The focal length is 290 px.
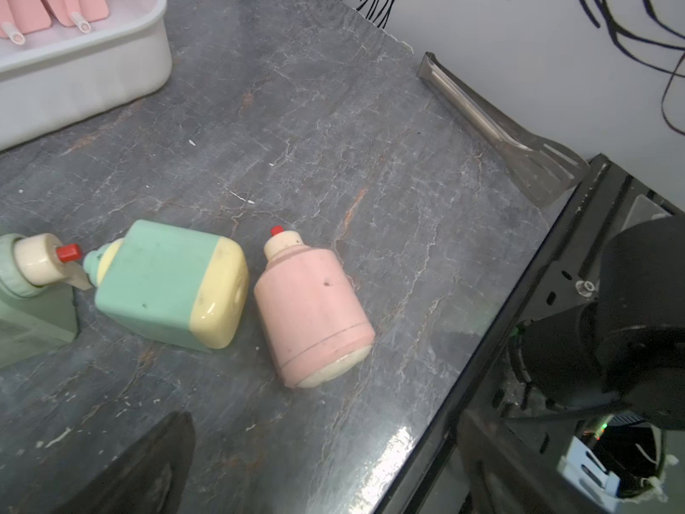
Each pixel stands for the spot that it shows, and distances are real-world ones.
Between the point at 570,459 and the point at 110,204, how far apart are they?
422 millimetres

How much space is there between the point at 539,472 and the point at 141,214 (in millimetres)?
291

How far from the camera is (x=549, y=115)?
16.55 inches

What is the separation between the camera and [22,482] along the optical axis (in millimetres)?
156

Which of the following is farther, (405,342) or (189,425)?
(405,342)

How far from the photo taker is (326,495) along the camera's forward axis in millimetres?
188

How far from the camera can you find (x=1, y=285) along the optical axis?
13.1cm

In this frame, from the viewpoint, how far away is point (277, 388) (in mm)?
208

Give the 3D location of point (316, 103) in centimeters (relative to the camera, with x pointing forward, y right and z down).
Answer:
(34.4, -3.3, -17.2)

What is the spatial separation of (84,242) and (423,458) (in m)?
0.31

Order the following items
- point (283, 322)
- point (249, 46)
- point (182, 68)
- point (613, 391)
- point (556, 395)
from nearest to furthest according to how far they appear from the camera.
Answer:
1. point (283, 322)
2. point (613, 391)
3. point (556, 395)
4. point (182, 68)
5. point (249, 46)

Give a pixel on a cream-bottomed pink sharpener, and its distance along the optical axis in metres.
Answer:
(311, 311), 0.147 metres

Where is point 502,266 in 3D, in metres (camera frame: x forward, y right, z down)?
(0.299, 0.159, 0.009)

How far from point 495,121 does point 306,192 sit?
0.24 m

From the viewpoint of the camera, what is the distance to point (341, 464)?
0.20 meters

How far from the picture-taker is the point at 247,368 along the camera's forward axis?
0.684 ft

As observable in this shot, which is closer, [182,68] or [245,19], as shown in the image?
[182,68]

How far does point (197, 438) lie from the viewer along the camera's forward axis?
184 mm
